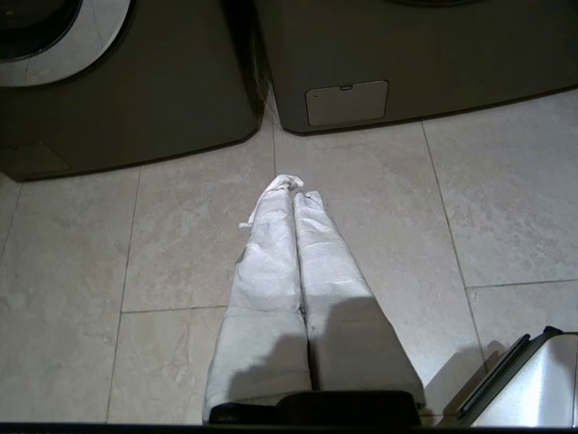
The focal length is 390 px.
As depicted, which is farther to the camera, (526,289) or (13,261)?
(13,261)

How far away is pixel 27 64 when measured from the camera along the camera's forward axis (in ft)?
2.082

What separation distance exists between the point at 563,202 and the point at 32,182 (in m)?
1.212

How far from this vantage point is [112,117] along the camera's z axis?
787 millimetres

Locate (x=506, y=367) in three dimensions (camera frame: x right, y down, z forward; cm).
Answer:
(24.4, 17.0, 46.0)

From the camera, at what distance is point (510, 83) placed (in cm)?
83.5

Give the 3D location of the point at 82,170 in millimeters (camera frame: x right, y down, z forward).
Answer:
(-512, -117, 928)

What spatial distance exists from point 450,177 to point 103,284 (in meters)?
0.776

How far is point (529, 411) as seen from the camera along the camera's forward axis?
426mm

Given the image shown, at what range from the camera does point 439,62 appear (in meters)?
0.761

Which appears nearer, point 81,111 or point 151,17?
point 151,17

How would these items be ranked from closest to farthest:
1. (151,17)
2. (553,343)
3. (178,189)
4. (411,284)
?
1. (553,343)
2. (151,17)
3. (411,284)
4. (178,189)

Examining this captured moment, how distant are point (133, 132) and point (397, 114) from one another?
0.578m

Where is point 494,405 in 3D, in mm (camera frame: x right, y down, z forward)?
(216, 199, 428)

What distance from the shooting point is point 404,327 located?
722 mm

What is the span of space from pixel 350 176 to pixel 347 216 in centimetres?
9.6

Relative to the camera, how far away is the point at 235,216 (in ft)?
2.831

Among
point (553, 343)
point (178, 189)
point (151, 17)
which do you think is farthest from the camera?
point (178, 189)

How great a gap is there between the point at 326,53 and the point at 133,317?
0.641 m

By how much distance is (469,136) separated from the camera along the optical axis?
34.55 inches

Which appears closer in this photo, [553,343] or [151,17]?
[553,343]

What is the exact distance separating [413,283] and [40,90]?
78.8 cm

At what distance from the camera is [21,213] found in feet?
3.084
